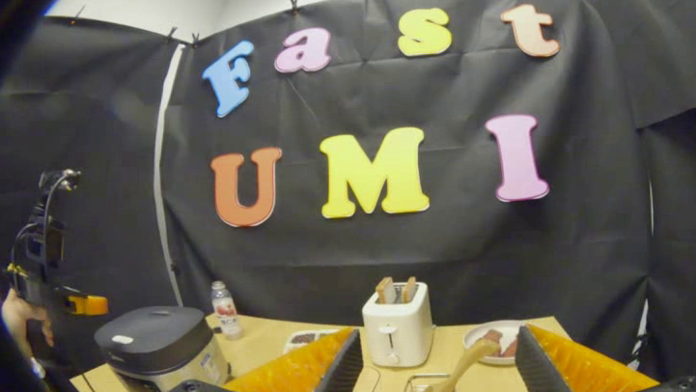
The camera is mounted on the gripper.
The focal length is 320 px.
(1) I want to know how far the spot at [398, 11] is from the camera.
A) 3.494 m B) 1.055 m C) 1.920 m D) 0.579 m
Solution: B) 1.055 m
(2) How far does the spot at [499, 94] lie from the point of view of this shot?
A) 0.891 m B) 0.582 m
Solution: A) 0.891 m
(3) What's the depth of the spot at [334, 313] in this frame?
A) 0.526 m B) 0.281 m C) 1.841 m D) 0.985 m
Solution: D) 0.985 m
(4) Which of the spot at [654, 161] and the spot at [185, 203] is at the front, depth-wise?
A) the spot at [654, 161] B) the spot at [185, 203]
Solution: A) the spot at [654, 161]
(5) The spot at [252, 286] — depth?
A) 0.619 m B) 1.055 m
Solution: B) 1.055 m
(6) In the actual world, the spot at [499, 94] is how far from the spot at [334, 313]?
A) 1.506 m B) 1.003 m
Solution: B) 1.003 m
